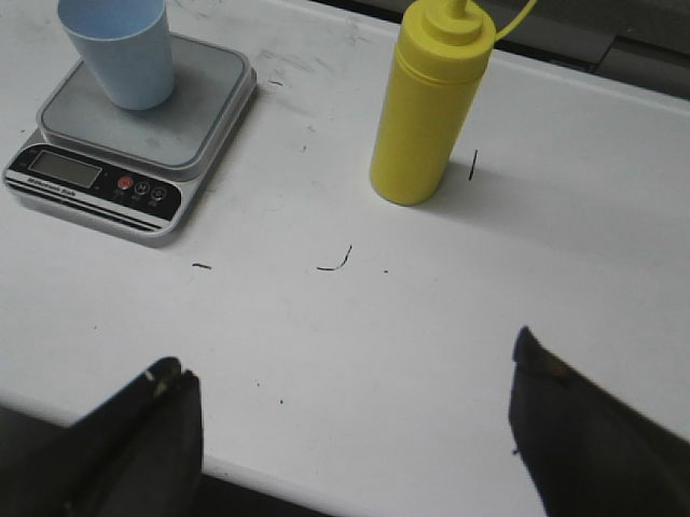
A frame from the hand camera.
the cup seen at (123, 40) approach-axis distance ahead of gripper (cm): 30.0
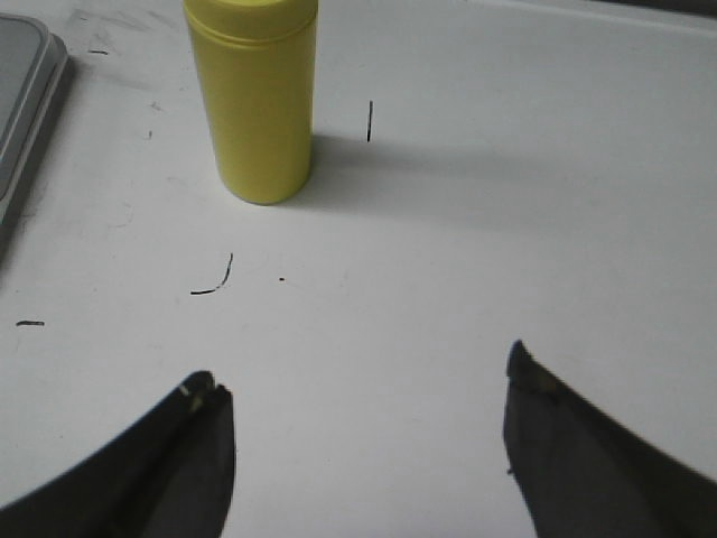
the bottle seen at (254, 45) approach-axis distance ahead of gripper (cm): 17.2
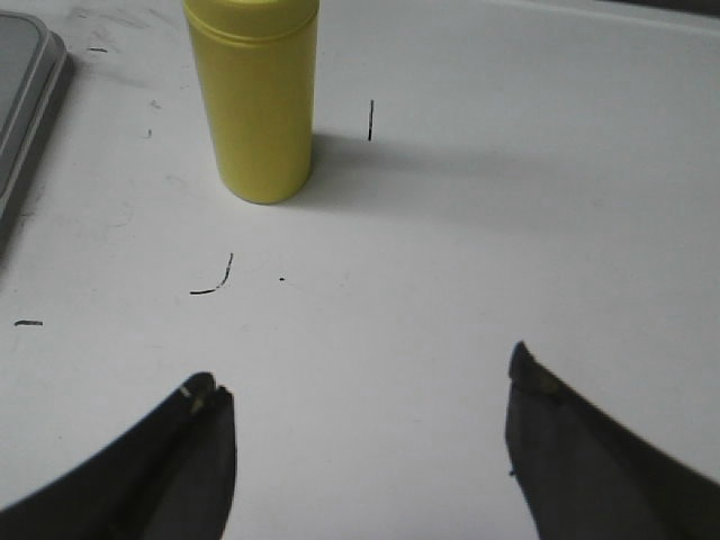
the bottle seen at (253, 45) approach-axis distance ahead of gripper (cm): 17.2
